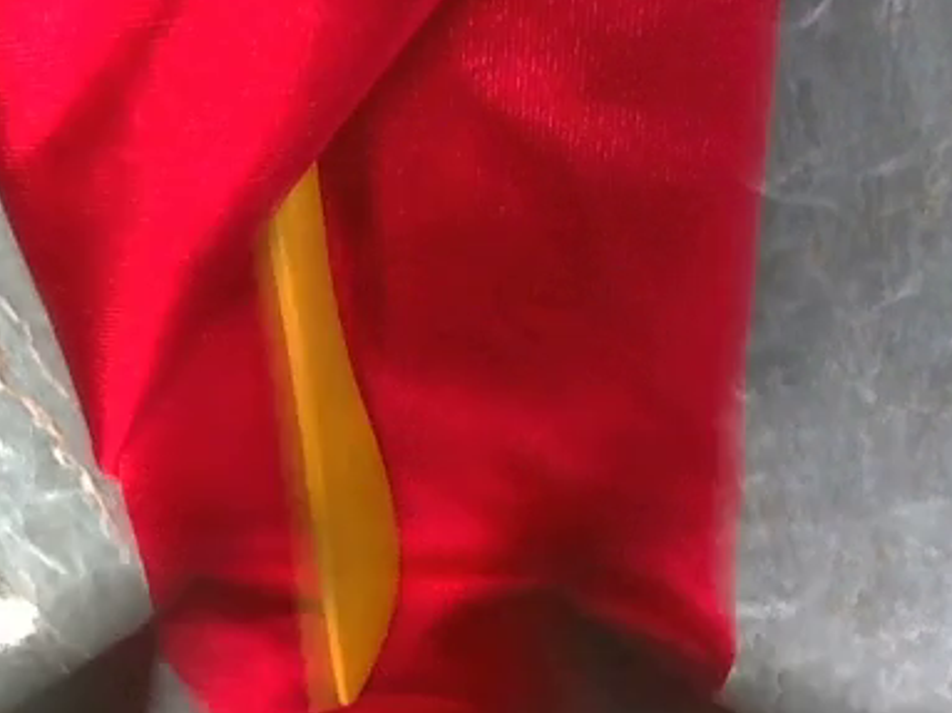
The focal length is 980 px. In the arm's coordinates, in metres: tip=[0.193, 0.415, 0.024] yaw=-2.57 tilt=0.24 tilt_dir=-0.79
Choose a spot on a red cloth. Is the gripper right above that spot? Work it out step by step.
Red cloth: at (513, 26)
Going straight down, the gripper lands at: (370, 563)
Gap right in the picture: about 0.016 m
Gap up in the picture: about 0.078 m
Picture right, in the arm's axes = (cos(yaw), sin(yaw)) = (cos(-2.57), sin(-2.57)) = (-0.841, -0.541)
Picture up, in the arm's axes = (-sin(yaw), cos(yaw)) = (0.541, -0.841)
Move = gap right * picture right + gap up * picture up = 0.016 * (-0.841, -0.541) + 0.078 * (0.541, -0.841) = (0.029, -0.074) m
Goal = tip + move = (0.193, 0.415) + (0.029, -0.074) = (0.222, 0.341) m
Length of the move = sqrt(0.029^2 + (-0.074)^2) = 0.079 m
Lined up (within 0.02 m)? 0.079 >= 0.02, so no
